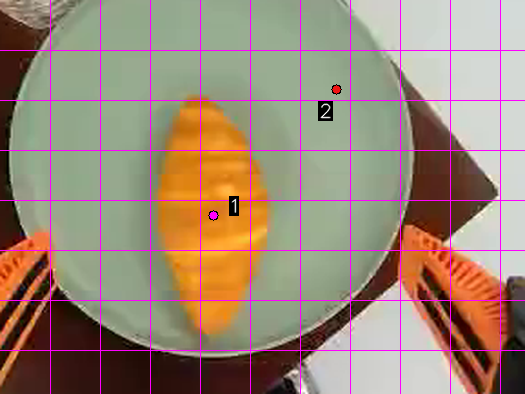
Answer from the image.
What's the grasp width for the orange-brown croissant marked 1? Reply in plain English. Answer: The orange-brown croissant marked 1: about 2.5 in.
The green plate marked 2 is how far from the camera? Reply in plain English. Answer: About 11.4 in from the camera.
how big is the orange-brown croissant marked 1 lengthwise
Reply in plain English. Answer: 5.4 in, roughly.
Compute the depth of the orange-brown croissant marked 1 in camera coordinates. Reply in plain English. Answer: Looks like 9.7 in.
